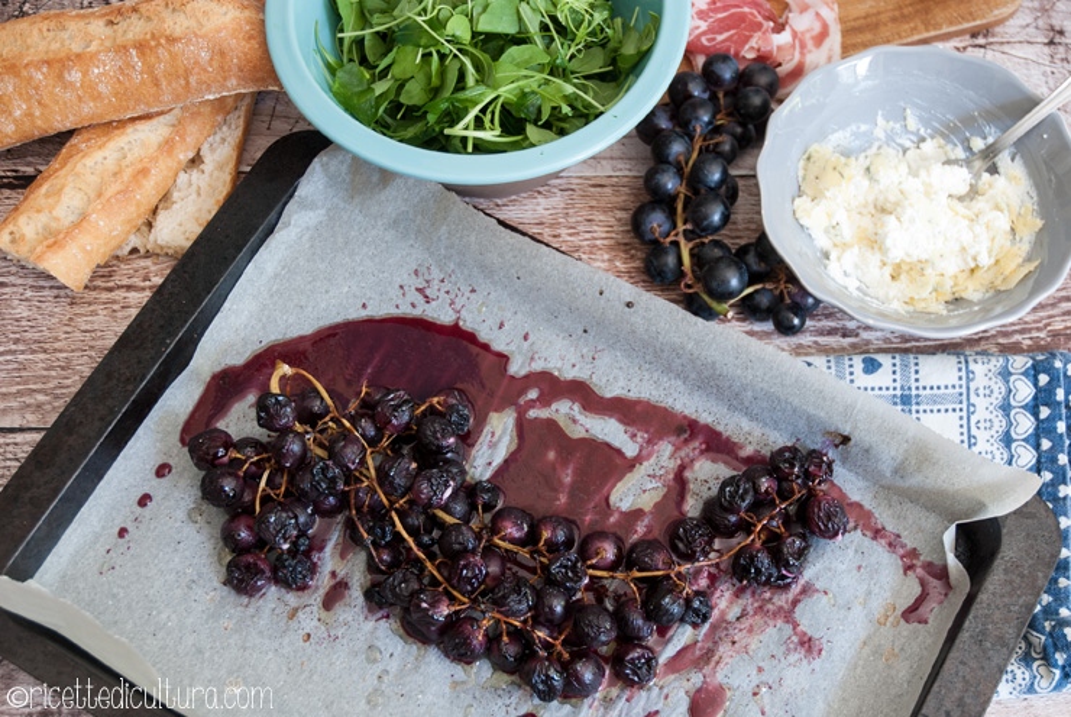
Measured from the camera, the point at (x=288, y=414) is 0.582 m away.
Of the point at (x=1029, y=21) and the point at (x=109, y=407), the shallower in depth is the point at (x=109, y=407).
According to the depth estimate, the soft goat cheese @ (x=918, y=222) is 0.608 m from the camera.
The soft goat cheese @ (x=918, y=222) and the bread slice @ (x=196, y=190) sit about 0.320 m from each other.
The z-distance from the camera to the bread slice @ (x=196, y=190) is 0.645 m.
